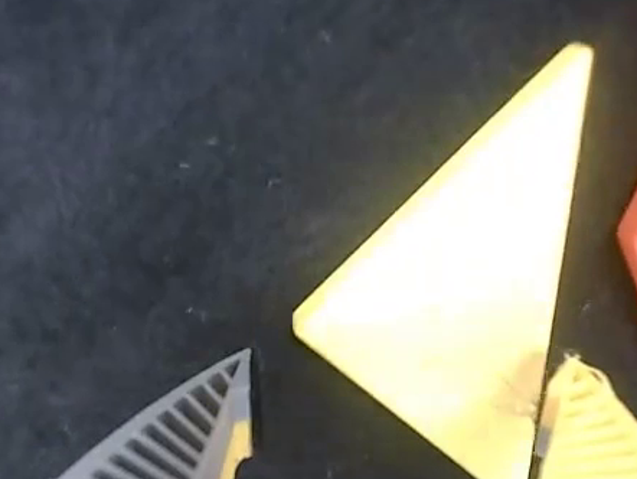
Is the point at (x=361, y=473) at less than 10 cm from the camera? No.
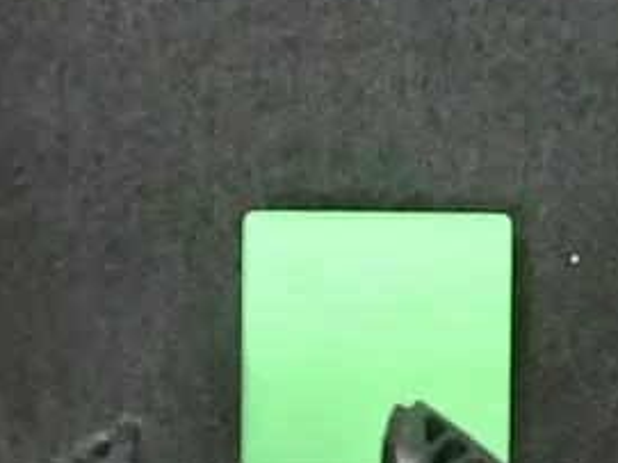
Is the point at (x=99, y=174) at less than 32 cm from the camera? Yes.
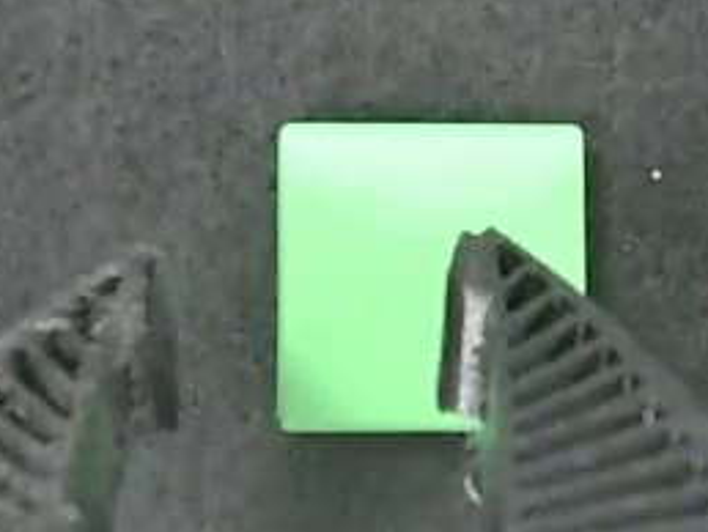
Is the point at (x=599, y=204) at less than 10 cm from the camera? No.
